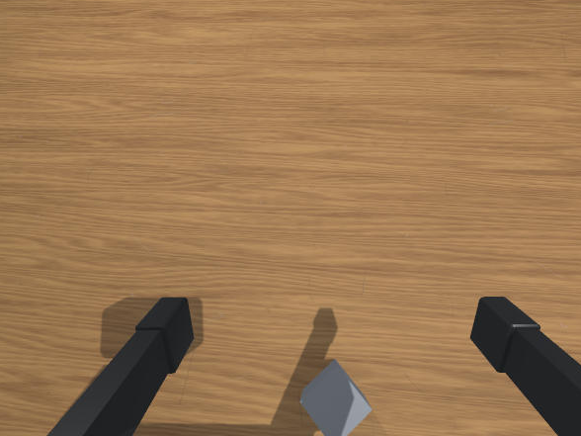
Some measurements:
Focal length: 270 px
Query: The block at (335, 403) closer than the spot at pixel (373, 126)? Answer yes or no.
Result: Yes
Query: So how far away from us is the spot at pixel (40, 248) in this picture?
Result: Approx. 26.9 cm
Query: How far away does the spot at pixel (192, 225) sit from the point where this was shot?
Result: Approx. 25.9 cm
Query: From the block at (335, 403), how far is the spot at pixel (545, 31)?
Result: Approx. 44.0 cm
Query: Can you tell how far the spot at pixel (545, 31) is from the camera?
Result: Approx. 29.5 cm
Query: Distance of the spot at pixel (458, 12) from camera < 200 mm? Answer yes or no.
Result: No
